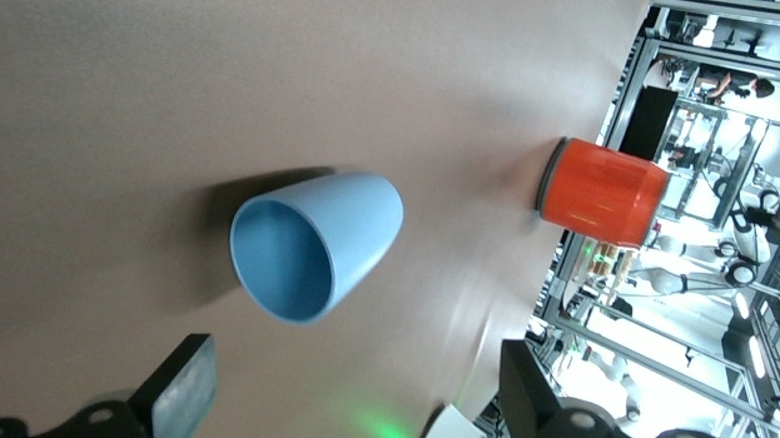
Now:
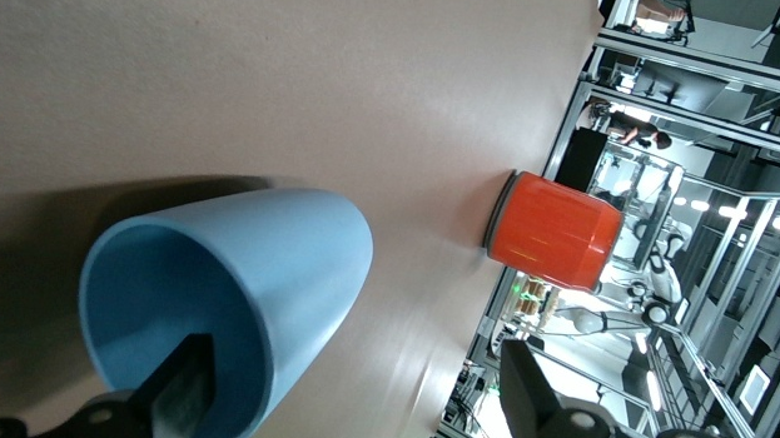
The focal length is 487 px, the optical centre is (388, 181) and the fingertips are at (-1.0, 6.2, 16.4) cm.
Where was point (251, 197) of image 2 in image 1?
[321, 181]
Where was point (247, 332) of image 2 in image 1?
[321, 266]
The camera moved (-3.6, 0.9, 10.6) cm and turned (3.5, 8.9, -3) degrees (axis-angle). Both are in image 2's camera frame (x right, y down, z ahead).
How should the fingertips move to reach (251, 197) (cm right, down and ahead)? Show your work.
Match in image 1: (321, 181)
Lens distortion: small, but the point shifts too little to triangulate reliably
Depth ~ 18.5 cm
Right of the camera = (x - centre x) * depth / focal length = (251 - 388) * 18.5 / 487 = -5.2 cm
Down from the camera = (y - centre y) * depth / focal length = (197 - 181) * 18.5 / 487 = 0.6 cm
Offset = (right, down, depth) - fingertips = (-5.2, 0.6, 18.5) - (-1.0, 6.2, 16.4) = (-4.2, -5.6, 2.1) cm
Between the fingers? no
